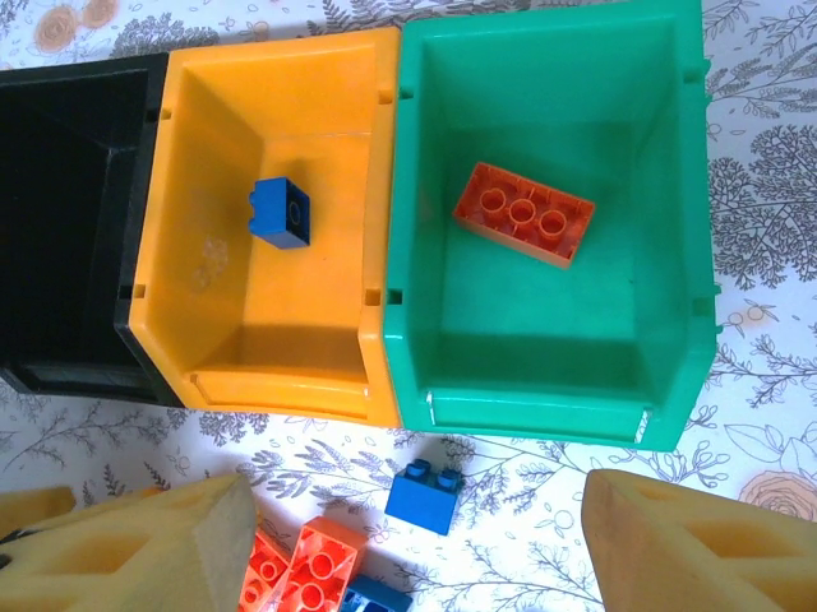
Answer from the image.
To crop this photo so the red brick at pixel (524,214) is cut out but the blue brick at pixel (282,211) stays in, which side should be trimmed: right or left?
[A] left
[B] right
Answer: B
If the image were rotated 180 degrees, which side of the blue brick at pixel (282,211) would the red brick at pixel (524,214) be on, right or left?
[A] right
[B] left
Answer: B
